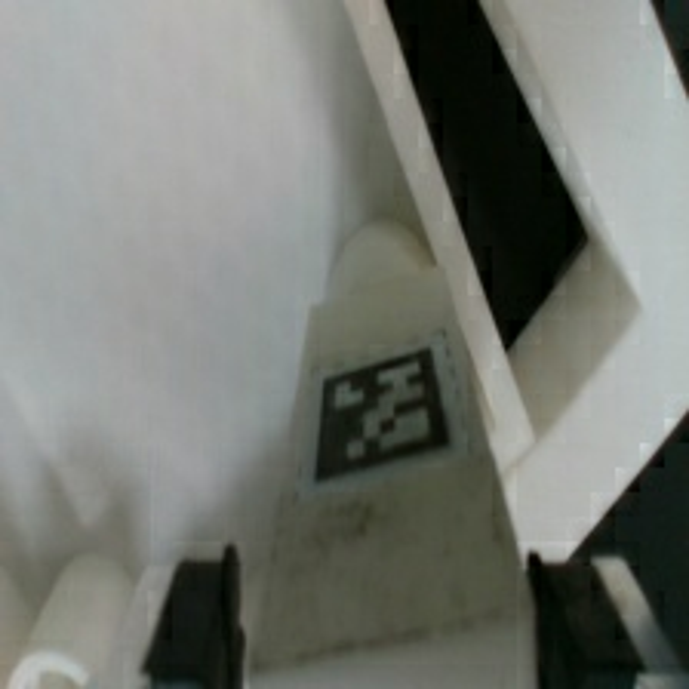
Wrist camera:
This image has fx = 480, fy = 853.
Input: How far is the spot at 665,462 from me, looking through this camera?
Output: about 0.148 m
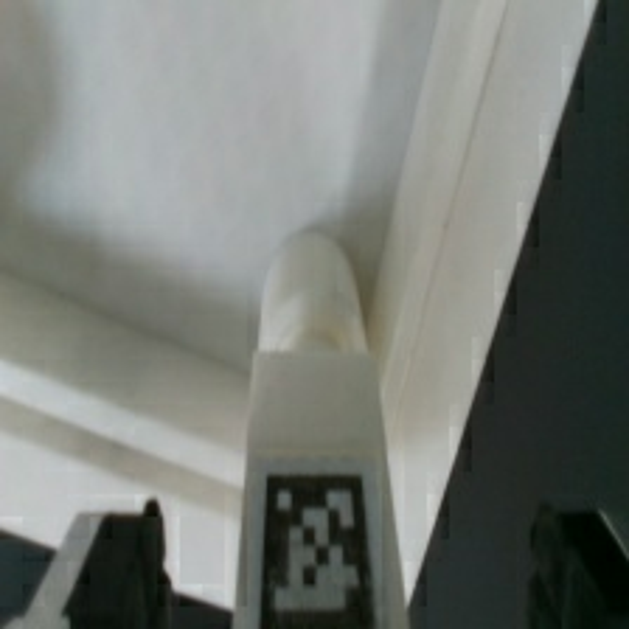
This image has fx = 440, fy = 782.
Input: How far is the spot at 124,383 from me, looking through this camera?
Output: about 0.132 m
